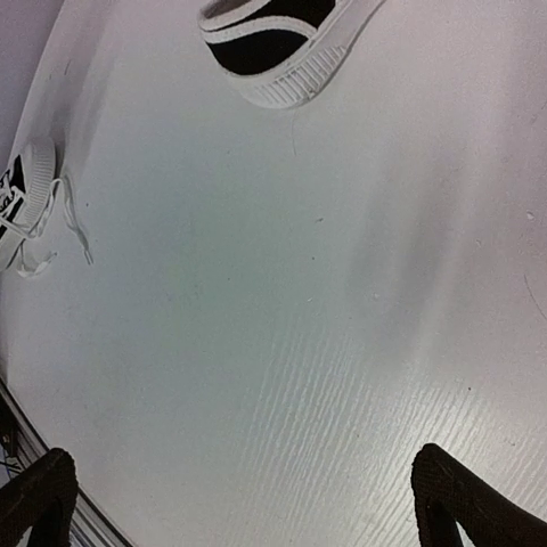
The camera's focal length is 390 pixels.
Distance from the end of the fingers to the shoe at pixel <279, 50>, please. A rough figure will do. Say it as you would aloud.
Two hundred seventeen millimetres
